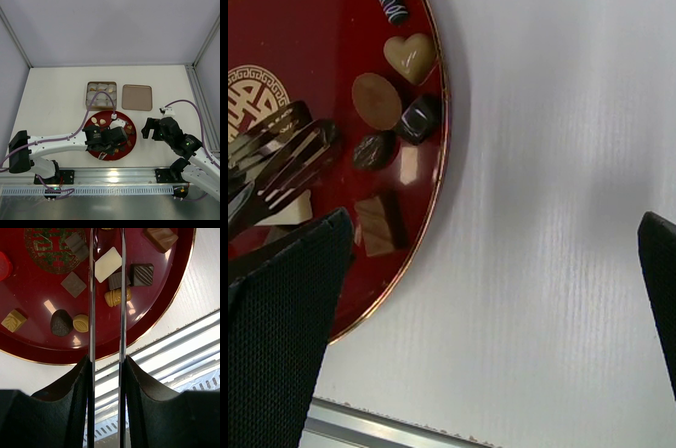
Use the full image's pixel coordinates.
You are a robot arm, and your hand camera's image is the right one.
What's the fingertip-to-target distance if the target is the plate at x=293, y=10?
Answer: 0.223 m
